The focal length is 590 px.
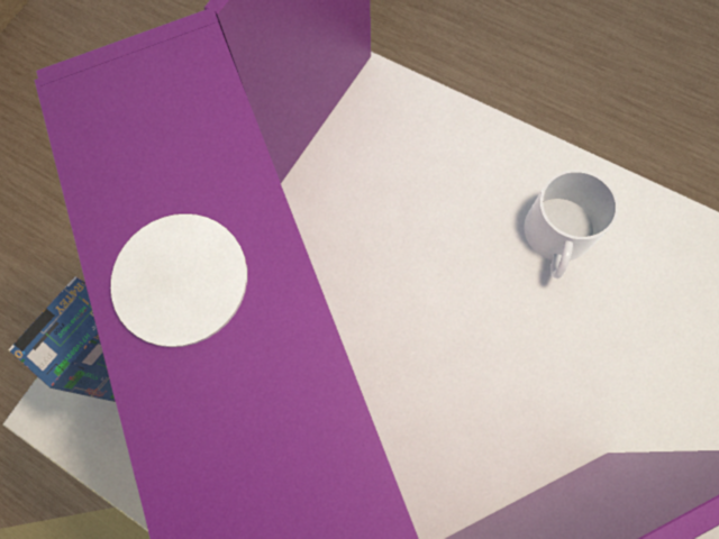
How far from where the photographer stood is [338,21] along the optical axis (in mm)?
693

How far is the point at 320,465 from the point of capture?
37.2cm

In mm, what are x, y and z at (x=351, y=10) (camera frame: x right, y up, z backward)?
(-11, 309, -707)

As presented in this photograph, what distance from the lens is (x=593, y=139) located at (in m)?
1.757

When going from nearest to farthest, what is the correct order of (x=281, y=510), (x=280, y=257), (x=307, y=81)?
(x=281, y=510) → (x=280, y=257) → (x=307, y=81)

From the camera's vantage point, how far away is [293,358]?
15.46 inches

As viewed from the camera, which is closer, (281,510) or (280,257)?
(281,510)

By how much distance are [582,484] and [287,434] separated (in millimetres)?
341

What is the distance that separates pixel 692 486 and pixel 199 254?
367mm

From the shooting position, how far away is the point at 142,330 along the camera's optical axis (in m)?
0.397

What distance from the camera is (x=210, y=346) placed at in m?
0.397

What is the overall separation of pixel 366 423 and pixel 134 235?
0.691ft

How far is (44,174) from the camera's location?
1.780 metres

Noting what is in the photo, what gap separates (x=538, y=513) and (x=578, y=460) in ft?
0.508

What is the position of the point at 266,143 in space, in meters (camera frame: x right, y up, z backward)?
(-0.109, 0.147, -0.687)

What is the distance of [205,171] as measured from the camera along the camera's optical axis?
1.434 feet

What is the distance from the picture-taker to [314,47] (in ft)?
2.197

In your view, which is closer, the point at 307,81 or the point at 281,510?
the point at 281,510

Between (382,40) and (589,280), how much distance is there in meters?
1.379

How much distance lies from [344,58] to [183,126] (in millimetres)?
372

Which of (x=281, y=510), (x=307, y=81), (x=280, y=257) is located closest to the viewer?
(x=281, y=510)

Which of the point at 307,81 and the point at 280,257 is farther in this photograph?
the point at 307,81

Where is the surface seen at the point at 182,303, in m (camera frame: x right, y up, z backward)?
(-0.122, -0.024, -0.402)
